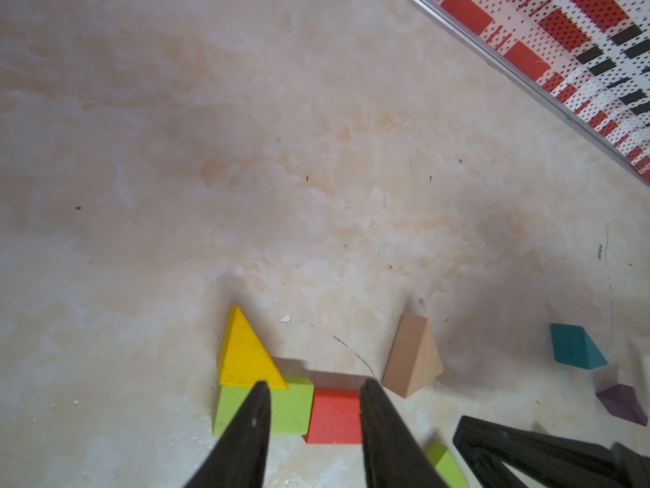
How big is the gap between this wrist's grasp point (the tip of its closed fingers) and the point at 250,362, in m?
0.07

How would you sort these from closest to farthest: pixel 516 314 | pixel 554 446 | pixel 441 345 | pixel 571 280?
pixel 554 446 < pixel 441 345 < pixel 516 314 < pixel 571 280

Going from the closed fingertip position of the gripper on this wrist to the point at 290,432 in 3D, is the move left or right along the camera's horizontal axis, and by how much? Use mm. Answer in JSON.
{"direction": "left", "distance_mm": 19}

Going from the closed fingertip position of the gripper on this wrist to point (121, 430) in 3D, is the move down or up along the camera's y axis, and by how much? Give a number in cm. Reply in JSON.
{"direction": "down", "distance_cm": 4.9}

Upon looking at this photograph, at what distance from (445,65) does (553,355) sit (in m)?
0.32

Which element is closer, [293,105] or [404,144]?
[293,105]

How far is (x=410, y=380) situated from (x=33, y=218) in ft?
0.84

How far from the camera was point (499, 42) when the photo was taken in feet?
1.21

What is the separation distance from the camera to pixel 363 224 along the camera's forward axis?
233 mm

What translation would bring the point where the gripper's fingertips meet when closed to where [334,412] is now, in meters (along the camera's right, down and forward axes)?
(0.010, 0.059, 0.094)

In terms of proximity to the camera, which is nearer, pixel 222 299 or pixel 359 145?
pixel 222 299

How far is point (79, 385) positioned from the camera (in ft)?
0.48

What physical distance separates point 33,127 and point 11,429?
0.495 feet

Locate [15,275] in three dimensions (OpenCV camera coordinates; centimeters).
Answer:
(-16.5, 1.6, 13.9)

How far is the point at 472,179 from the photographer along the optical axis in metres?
0.29

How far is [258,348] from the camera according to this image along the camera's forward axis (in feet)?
0.52

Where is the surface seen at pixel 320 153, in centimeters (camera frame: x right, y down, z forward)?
(-0.4, -6.9, 22.3)

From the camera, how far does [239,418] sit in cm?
7.5

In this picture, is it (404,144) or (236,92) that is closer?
(236,92)

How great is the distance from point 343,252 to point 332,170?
64 mm

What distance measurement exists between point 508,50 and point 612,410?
440mm

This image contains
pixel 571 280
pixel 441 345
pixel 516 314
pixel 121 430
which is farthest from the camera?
pixel 571 280

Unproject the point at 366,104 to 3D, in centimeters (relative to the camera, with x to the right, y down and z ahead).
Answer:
(3.7, -11.8, 24.8)

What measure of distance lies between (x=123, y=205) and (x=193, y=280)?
0.06 meters

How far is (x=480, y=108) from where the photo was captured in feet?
1.02

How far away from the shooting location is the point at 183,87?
0.18 m

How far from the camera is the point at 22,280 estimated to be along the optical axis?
140mm
